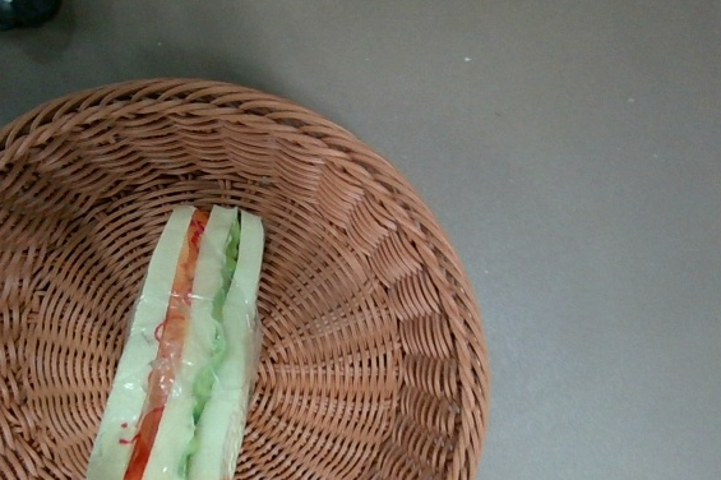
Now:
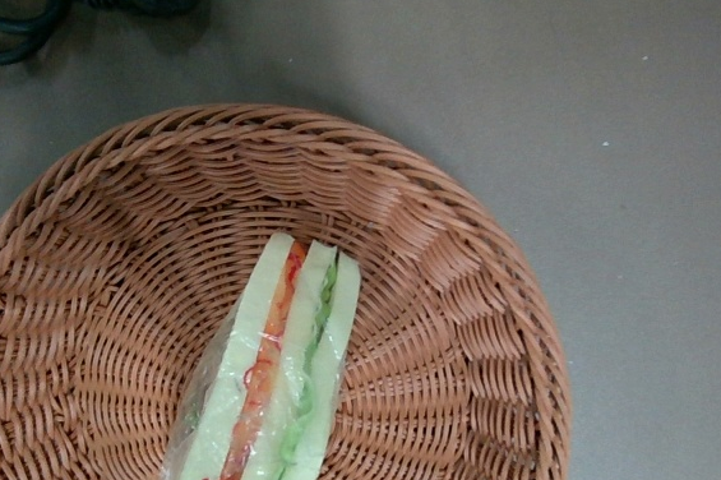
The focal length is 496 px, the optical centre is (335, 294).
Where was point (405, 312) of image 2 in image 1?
[316, 255]
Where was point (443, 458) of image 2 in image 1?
[386, 388]
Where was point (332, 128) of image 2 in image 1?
[193, 89]
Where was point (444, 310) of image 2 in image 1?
[353, 246]
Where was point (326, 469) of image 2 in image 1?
[278, 421]
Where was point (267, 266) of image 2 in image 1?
[171, 235]
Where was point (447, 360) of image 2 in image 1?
[366, 292]
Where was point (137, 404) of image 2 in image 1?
[88, 398]
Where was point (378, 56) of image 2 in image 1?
[239, 23]
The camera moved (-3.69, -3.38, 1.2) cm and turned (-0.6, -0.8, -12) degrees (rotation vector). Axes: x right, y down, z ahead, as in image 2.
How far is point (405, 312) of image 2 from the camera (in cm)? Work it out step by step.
Match in image 1: (316, 255)
Lens distortion: small
Corrected for the turn = (316, 255) rotated by (0.6, 0.8, 12) degrees = (332, 247)
Disparity in x = 332 − 405 = -73 px
Pixels from centre = 332 − 335 = -3 px
Depth = (focal length × move right − pixels from centre × move ahead) / disparity = (496 × (-3.69) − (-3) × 1.2) / (-73) = (-1830.24 − (-3.6)) / (-73) = -1826.64 / (-73) = 25.0 cm
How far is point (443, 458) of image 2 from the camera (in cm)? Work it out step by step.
Match in image 1: (386, 388)
Lens distortion: small
Corrected for the turn = (386, 388) rotated by (0.6, 0.8, 12) degrees = (373, 392)
Disparity in x = 373 − 443 = -70 px
Pixels from centre = 373 − 335 = 38 px
Depth = (focal length × move right − pixels from centre × move ahead) / disparity = (496 × (-3.69) − 38 × 1.2) / (-70) = (-1830.24 − 45.6) / (-70) = -1875.84 / (-70) = 26.8 cm
